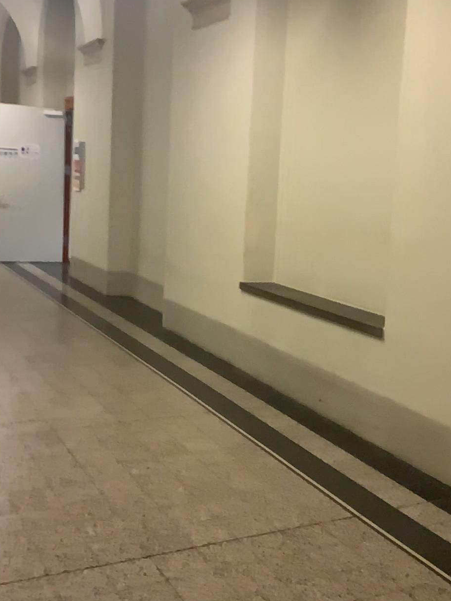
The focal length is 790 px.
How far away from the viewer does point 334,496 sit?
3901 millimetres

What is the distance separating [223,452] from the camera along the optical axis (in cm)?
442

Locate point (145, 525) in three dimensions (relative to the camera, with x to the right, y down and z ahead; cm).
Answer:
(-34, 97, 349)

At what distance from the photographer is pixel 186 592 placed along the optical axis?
298cm

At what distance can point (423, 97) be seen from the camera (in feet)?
13.8

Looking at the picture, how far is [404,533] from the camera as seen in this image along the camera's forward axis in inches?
139

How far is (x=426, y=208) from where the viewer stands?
13.9 feet

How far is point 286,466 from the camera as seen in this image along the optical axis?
167 inches

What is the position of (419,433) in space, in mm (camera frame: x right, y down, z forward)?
(1076, 736, 4412)

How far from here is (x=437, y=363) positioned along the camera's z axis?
421 centimetres

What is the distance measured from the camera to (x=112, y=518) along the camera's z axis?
11.6ft
